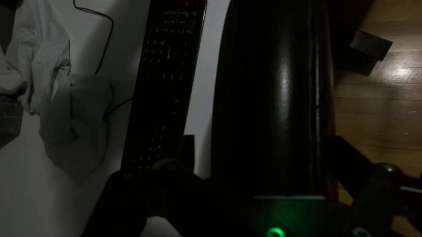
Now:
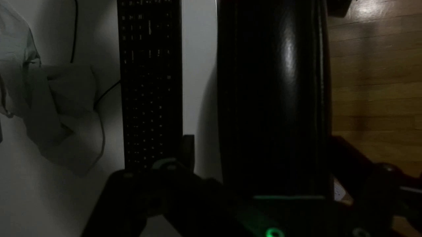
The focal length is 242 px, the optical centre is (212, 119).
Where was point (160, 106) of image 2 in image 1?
[163, 127]
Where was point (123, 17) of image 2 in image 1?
[147, 41]
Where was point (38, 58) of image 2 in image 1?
[69, 66]
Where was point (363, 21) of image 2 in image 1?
[387, 83]
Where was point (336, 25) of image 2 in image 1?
[358, 82]
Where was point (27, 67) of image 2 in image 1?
[57, 72]
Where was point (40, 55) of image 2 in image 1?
[71, 64]
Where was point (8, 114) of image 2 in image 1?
[31, 112]
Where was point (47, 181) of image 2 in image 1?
[46, 181]
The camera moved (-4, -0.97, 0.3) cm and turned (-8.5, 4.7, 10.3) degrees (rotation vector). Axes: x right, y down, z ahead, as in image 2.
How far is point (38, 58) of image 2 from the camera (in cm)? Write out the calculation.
Same point in image 1: (69, 66)
Lens distortion: small
Corrected for the turn = (69, 66) rotated by (8.5, -4.7, -10.3) degrees = (23, 54)
Parallax in x = 23 − 38 = -15 px
Pixels from centre = 23 − 212 = -189 px
Depth = (focal length × move right − pixels from centre × move ahead) / parallax = (242 × (-4) − (-189) × 0.3) / (-15) = (-968 − (-56.7)) / (-15) = -911.3 / (-15) = 60.8 cm
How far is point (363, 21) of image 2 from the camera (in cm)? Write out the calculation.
Same point in image 1: (387, 83)
Lens distortion: small
Corrected for the turn = (387, 83) rotated by (8.5, -4.7, -10.3) degrees = (353, 19)
Parallax in x = 353 − 363 = -10 px
Pixels from centre = 353 − 212 = 141 px
Depth = (focal length × move right − pixels from centre × move ahead) / parallax = (242 × (-4) − 141 × 0.3) / (-10) = (-968 − 42.3) / (-10) = -1010.3 / (-10) = 101.0 cm
